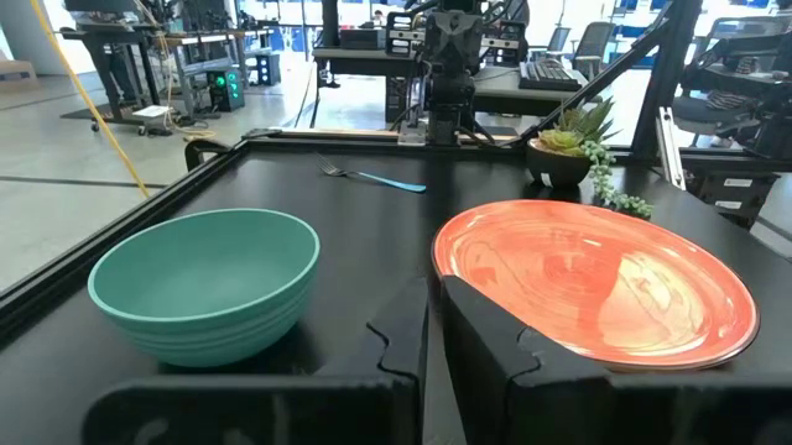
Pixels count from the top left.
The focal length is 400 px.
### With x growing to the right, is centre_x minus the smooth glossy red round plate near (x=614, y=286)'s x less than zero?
yes

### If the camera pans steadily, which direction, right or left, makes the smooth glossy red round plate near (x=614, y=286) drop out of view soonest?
left

